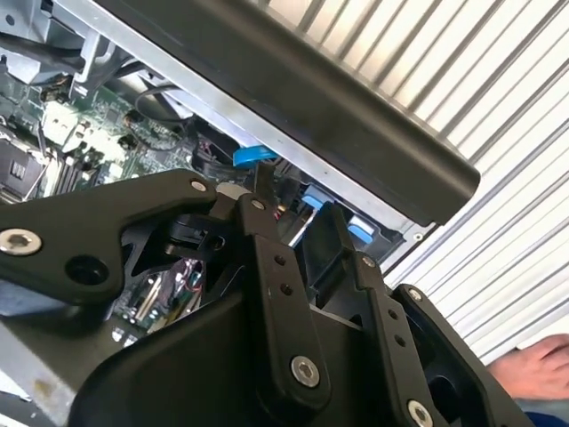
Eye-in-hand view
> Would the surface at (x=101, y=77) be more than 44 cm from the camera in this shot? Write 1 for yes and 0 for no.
0
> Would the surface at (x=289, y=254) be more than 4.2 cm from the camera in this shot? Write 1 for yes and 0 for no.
1
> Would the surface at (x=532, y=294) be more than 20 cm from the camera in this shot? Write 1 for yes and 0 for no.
1
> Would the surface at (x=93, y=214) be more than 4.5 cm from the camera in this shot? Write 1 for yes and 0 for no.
1
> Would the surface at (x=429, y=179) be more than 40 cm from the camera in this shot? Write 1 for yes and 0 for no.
0
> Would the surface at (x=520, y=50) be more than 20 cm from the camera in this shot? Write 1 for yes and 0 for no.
1
